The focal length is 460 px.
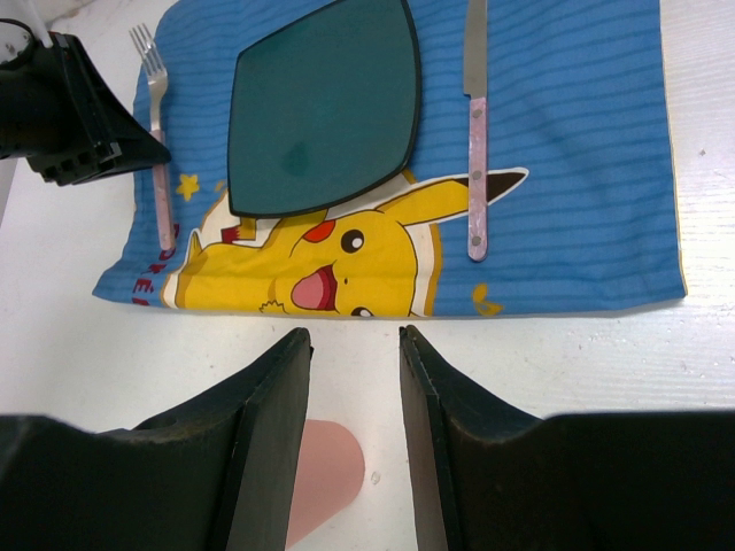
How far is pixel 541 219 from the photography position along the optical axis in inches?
11.07

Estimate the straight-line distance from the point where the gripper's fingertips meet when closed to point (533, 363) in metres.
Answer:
0.163

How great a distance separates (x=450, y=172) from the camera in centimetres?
31.7

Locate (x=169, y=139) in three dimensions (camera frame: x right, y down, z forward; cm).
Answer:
(-20.2, -14.1, 45.5)

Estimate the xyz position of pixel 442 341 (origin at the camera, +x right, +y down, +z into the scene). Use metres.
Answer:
(0.048, 0.041, 0.300)

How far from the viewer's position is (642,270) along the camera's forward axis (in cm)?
24.0

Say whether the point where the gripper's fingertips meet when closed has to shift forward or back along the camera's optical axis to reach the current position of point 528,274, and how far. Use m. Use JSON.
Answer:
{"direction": "forward", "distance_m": 0.125}

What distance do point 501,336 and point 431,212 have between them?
9.8 cm

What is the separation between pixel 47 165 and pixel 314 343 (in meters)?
0.247

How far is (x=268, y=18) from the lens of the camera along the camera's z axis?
424 mm

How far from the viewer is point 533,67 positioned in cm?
29.8

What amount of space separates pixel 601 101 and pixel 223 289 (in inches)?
12.05

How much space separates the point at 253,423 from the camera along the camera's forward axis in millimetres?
76

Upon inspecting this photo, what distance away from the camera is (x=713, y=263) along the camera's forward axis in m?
0.239

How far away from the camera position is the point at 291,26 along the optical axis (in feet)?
1.302

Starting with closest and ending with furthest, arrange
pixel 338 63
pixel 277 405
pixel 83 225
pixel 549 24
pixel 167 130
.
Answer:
pixel 277 405, pixel 549 24, pixel 338 63, pixel 167 130, pixel 83 225

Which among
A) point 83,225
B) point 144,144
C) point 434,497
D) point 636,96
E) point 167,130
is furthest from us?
point 83,225

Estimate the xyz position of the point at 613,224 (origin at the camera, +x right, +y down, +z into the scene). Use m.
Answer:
(0.141, -0.031, 0.260)

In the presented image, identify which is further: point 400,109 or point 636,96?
point 400,109

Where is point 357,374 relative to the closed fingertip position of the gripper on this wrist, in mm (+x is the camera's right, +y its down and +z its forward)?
(-3, 49, 176)

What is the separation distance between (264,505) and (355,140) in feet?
0.980

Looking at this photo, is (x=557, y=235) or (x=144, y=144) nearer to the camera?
(x=557, y=235)

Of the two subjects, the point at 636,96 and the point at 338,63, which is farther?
the point at 338,63

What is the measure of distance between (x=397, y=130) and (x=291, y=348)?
0.243m

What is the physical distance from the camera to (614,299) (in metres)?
0.246

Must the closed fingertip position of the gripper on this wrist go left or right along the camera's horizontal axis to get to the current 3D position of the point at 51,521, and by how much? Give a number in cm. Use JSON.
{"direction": "left", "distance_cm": 1.9}

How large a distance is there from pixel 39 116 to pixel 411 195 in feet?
0.854
